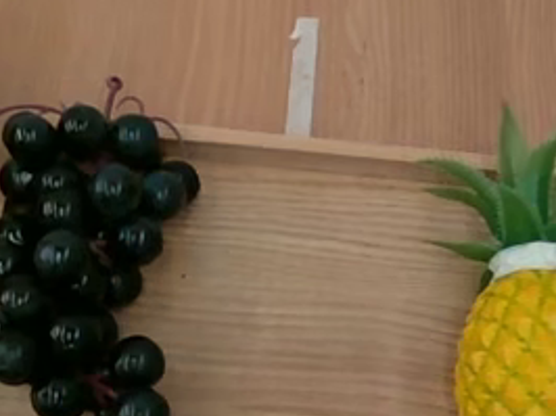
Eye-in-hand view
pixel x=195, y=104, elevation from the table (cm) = 0.0
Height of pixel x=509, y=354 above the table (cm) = 6.2
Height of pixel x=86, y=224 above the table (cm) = 5.1
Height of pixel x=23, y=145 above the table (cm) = 5.4
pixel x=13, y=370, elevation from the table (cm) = 5.4
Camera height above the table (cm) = 32.5
